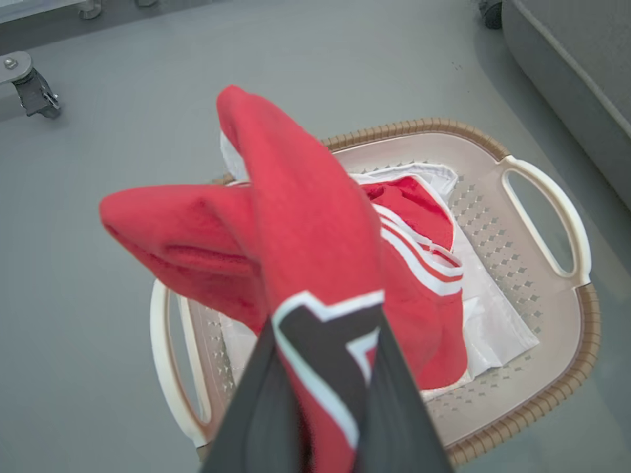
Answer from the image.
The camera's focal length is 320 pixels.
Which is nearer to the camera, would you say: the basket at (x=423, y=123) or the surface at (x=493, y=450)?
The basket at (x=423, y=123)
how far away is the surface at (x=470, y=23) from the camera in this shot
Roughly 52.2 cm
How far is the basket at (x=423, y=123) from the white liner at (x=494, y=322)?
Roughly 19.0 cm
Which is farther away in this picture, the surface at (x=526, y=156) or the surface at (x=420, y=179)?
The surface at (x=526, y=156)
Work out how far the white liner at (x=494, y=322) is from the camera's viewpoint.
Roughly 29.2 cm
